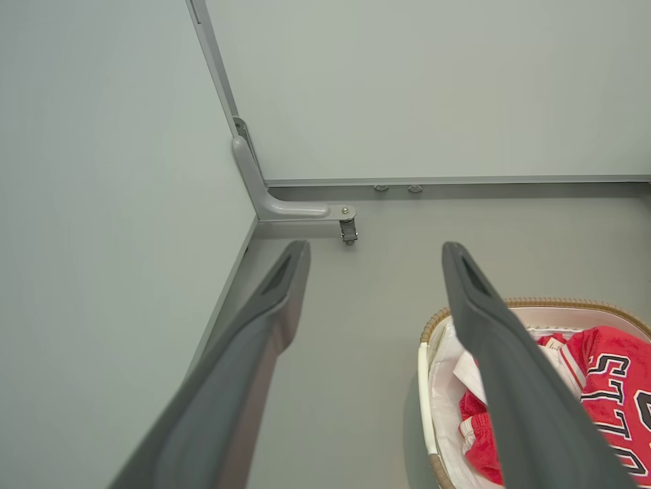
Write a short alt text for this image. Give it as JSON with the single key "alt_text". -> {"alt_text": "Gripper fingers over a grey surface beside a lined basket of red and white fabric, with pale panels behind"}
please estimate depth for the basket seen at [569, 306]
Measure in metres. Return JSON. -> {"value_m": 0.394}
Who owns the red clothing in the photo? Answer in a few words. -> Can't tell from the photo.
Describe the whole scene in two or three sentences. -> Two dark gripper fingers reach in over a plain grey surface, with pale panels standing at the left and back and a grey metal bracket where they meet. At the lower right is a lined basket holding red and white fabric, some of it with dark lettering edged in white.
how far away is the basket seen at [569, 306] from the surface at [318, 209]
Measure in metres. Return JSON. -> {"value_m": 0.475}
